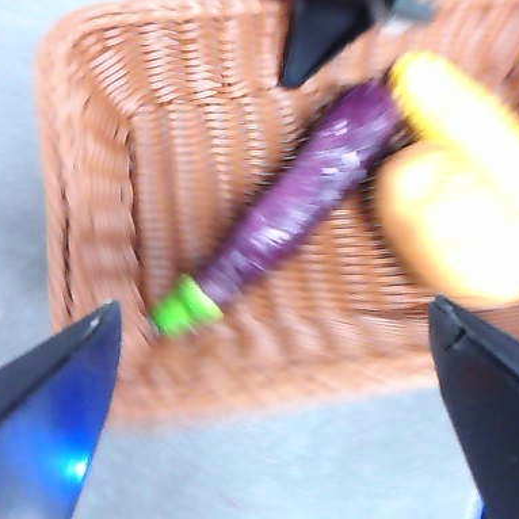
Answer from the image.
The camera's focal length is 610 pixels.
you're the gripper. is the bumpy yellow corn cob less than 600 millimeters from your fingertips? Return a boolean.
Answer: True
you're the gripper. is the basket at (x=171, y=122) less than 400 millimeters from your fingertips? Return a boolean.
Answer: True
